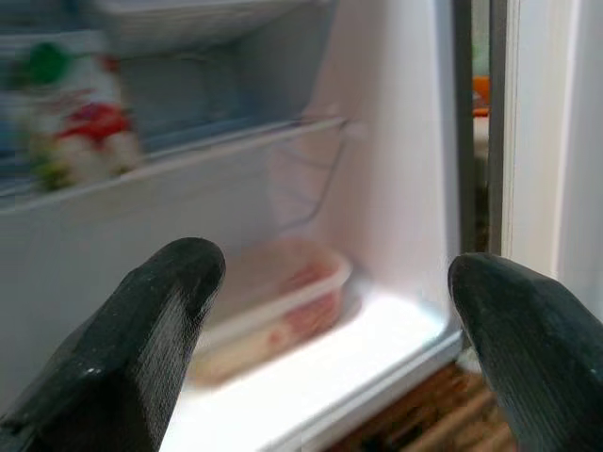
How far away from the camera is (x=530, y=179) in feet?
0.817

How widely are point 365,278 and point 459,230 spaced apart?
14.9 cm

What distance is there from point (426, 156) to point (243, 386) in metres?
0.276

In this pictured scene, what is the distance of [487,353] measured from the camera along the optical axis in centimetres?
8.3

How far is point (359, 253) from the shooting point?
433 millimetres

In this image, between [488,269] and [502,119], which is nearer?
[488,269]

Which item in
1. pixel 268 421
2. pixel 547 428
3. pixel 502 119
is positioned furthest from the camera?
pixel 268 421

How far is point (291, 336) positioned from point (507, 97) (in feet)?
0.984

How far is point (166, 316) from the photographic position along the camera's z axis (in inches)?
2.68

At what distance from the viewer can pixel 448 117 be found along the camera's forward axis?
281 mm

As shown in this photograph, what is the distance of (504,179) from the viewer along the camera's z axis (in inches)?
10.19

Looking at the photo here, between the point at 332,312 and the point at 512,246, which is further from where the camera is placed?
the point at 332,312

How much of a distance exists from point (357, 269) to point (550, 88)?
10.44 inches

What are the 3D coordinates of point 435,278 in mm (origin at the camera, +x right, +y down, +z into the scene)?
(120, 49, 352)

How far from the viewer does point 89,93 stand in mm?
256

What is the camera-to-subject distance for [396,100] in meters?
0.323

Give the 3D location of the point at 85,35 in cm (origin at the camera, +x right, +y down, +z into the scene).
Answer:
(-14.5, -12.6, 25.3)

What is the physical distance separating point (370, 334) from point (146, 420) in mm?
358

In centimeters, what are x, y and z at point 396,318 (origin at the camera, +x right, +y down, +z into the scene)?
(9.6, 9.8, 40.1)

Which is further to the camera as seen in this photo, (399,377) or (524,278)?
(399,377)

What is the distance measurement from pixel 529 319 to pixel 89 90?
285 mm

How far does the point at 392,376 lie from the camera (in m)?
0.352

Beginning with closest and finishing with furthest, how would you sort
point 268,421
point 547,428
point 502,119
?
point 547,428
point 502,119
point 268,421
